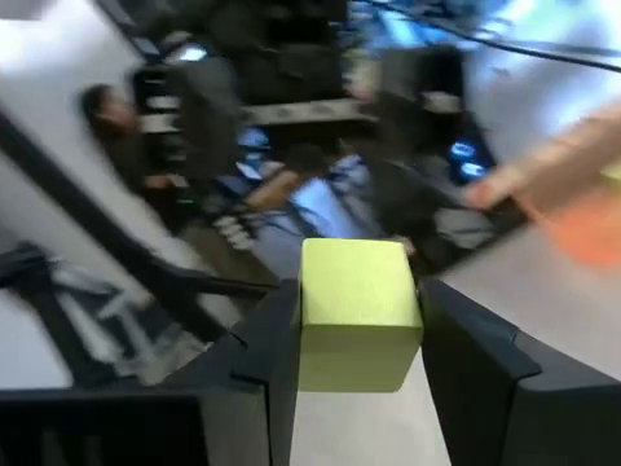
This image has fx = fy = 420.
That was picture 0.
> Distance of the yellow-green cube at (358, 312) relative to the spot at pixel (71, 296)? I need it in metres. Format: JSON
{"estimate_m": 2.415}
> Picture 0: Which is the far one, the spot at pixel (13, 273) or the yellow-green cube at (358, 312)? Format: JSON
{"estimate": "spot at pixel (13, 273)"}
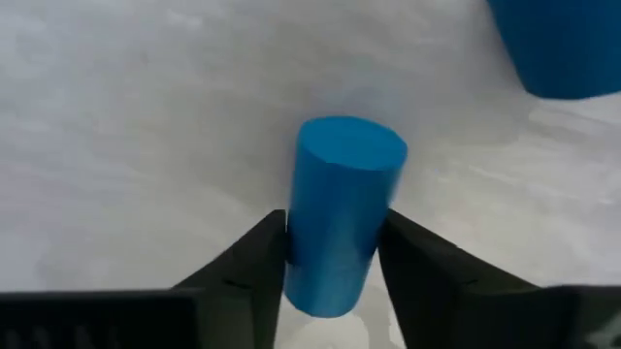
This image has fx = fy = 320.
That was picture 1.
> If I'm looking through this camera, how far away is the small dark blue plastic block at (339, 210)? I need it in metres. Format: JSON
{"estimate_m": 0.084}
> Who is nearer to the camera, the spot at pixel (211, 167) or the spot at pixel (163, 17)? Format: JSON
{"estimate": "spot at pixel (163, 17)"}
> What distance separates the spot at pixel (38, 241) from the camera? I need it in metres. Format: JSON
{"estimate_m": 0.157}
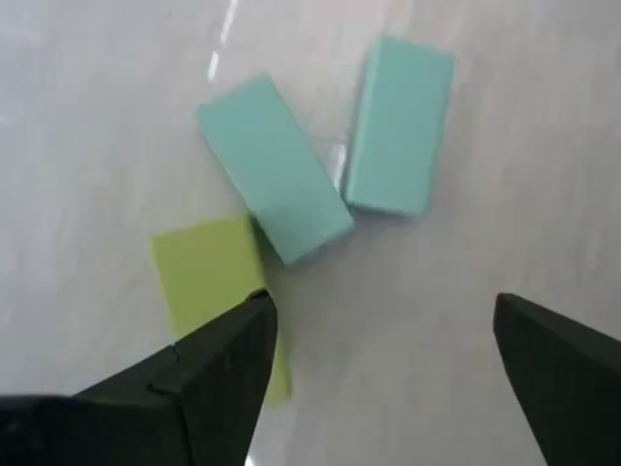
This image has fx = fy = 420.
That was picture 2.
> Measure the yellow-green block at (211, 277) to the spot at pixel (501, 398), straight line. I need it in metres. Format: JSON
{"estimate_m": 0.132}
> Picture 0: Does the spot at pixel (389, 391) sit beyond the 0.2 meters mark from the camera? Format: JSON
{"estimate": false}
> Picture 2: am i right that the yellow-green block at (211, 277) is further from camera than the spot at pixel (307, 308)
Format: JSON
{"estimate": false}
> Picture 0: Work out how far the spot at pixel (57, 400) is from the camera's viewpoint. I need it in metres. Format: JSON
{"estimate_m": 0.037}
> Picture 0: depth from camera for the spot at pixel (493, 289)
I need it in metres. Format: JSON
{"estimate_m": 0.528}
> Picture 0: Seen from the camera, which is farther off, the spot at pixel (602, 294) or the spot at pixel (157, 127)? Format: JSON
{"estimate": "spot at pixel (602, 294)"}
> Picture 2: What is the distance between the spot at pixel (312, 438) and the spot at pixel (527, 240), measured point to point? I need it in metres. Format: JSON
{"estimate_m": 0.120}
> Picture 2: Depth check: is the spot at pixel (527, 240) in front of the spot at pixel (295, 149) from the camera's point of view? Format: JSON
{"estimate": false}
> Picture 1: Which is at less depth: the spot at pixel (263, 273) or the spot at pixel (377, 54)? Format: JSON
{"estimate": "spot at pixel (263, 273)"}
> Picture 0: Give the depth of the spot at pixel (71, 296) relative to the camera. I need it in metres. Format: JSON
{"estimate_m": 2.167}
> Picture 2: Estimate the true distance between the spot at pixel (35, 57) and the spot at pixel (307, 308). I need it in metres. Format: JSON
{"estimate_m": 0.128}
